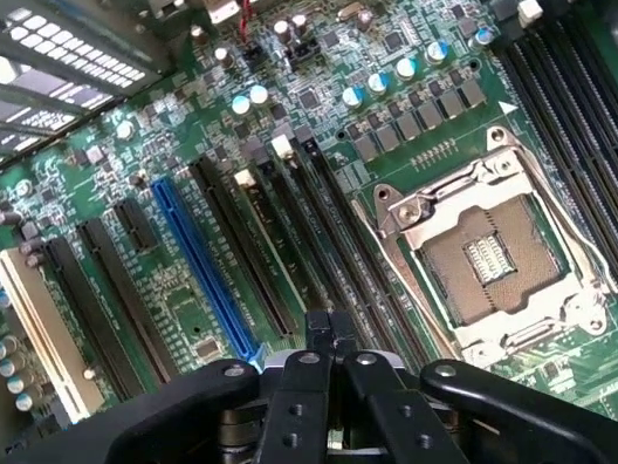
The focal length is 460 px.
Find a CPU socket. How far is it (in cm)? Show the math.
Pixel: (492, 265)
Endpoints: (453, 173), (536, 342)
Size in the image = √((536 − 453)² + (342 − 173)²) = 188 px
True size ≈ 8.3 cm
Distance from the camera = focal length × true size ÷ size in the image = 460 × 8.3 ÷ 188 = 20.3 cm
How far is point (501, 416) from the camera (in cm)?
9.0
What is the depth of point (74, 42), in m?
0.150
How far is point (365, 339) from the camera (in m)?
0.208
